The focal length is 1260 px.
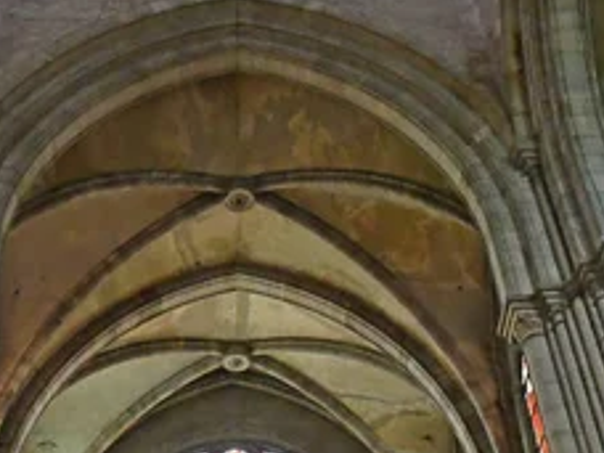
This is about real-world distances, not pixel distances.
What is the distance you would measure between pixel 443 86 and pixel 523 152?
140cm

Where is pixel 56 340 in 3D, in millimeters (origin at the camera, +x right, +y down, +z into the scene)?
(-3198, 1485, 16351)

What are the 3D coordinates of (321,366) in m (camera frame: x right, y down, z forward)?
(0.30, 2.15, 19.36)

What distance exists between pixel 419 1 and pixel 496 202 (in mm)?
3336

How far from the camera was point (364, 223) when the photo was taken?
54.1 ft

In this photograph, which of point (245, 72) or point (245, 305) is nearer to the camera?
point (245, 72)

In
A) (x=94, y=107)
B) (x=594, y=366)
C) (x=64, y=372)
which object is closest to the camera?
(x=594, y=366)

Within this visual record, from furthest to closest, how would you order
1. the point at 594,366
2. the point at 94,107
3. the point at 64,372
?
the point at 64,372, the point at 94,107, the point at 594,366

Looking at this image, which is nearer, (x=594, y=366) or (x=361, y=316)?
(x=594, y=366)

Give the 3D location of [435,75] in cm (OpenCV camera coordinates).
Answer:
(151, -171, 1431)

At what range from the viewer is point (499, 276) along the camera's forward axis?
12616 millimetres

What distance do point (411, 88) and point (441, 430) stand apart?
281 inches

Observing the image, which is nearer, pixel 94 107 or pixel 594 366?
pixel 594 366

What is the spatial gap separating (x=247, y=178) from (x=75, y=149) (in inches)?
87.2

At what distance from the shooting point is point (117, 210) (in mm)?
16174

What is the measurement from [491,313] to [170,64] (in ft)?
17.8

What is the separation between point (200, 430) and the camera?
19915 mm

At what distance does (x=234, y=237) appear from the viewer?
16918mm

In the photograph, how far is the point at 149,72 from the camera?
14.4 metres

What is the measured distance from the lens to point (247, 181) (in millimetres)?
16011

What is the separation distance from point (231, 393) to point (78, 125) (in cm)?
758

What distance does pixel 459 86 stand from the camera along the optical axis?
558 inches

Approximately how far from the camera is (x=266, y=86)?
50.5 feet
